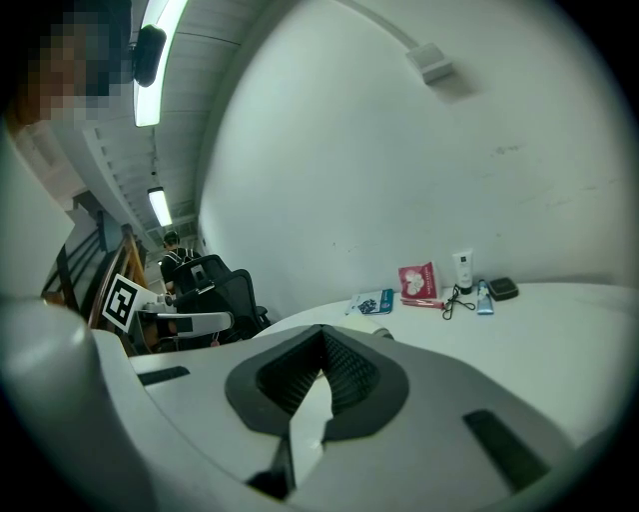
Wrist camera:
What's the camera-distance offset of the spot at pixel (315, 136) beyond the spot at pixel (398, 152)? ~5.3 inches
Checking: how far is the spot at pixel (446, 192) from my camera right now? ~11.2 inches
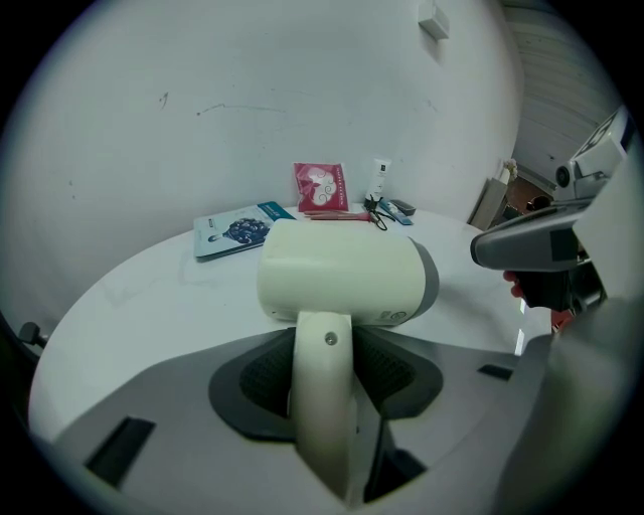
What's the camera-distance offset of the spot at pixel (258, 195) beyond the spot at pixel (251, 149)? ~1.9 inches
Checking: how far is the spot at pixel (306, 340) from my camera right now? ~3.0 inches
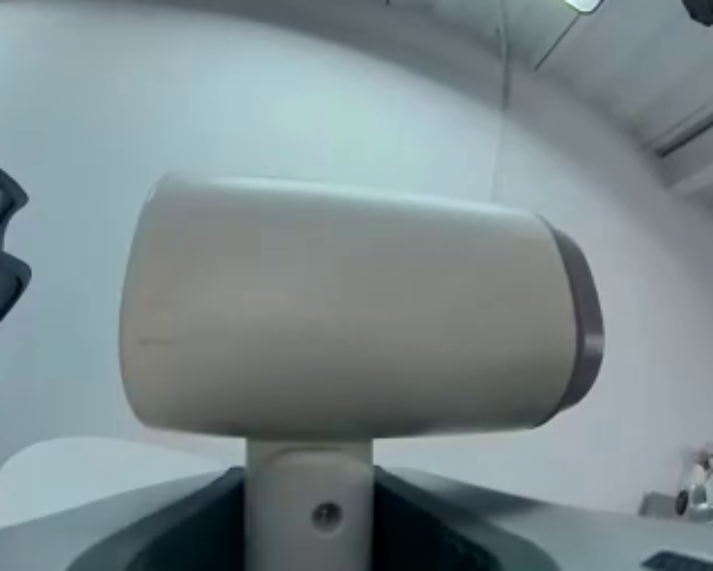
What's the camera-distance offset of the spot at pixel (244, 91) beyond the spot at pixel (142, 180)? ~5.9 inches
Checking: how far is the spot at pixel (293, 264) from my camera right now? ~2.8 inches
